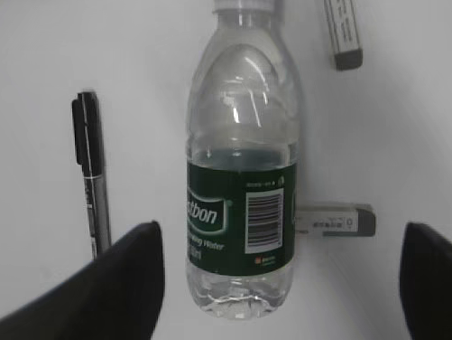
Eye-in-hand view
| finger-to-bottle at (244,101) gap | 11 cm |
| the pen at (85,106) lateral offset from the gripper axis | Left 11 cm |
| the pen at (85,106) offset from the jaw tips along pointing direction | 14 cm |
